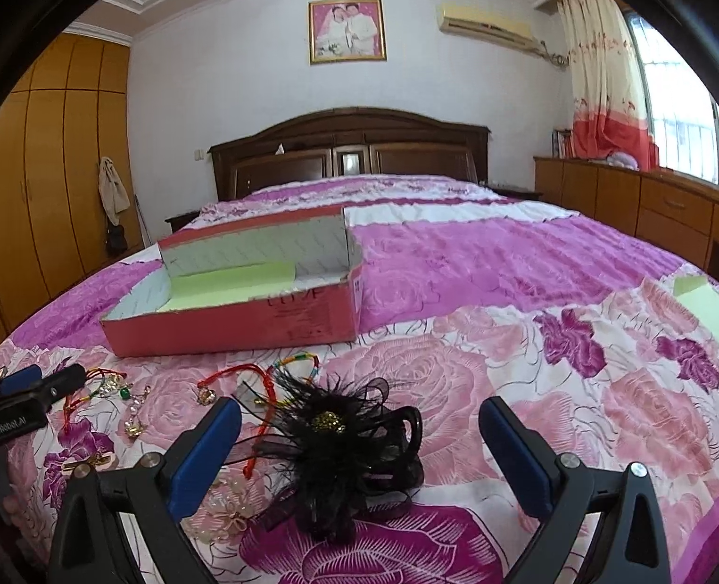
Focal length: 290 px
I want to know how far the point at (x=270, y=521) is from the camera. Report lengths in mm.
97 mm.
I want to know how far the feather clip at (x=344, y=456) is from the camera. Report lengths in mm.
105 mm.
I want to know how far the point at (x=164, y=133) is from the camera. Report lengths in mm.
1713 mm.
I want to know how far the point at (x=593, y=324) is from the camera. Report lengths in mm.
222 mm.
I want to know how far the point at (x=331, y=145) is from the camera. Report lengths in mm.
1864 mm.
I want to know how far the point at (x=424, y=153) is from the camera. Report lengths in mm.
1829 mm.
